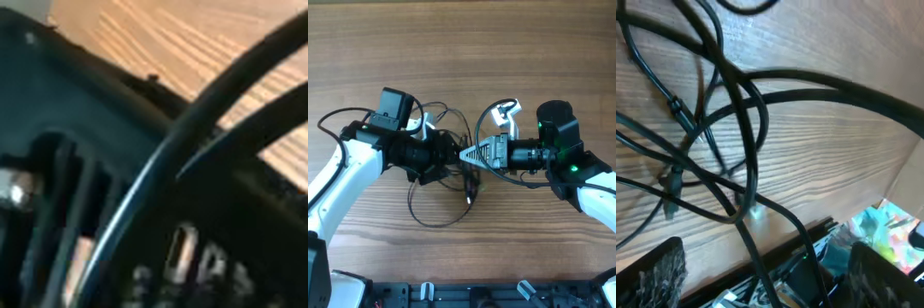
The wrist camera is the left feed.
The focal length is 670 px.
(1) Can you tell how far pixel (133, 172) is from the camera (m)?
Solution: Seen from the camera, pixel (133, 172) lies at a depth of 0.099m.
(2) Give me the range from the camera to pixel (137, 147). Measure in m.
Solution: From where the picture was taken, pixel (137, 147) is about 0.098m away.
(3) How far off is pixel (147, 205) from whoever took this picture (m)?
Solution: From the lens, pixel (147, 205) is about 0.089m away.
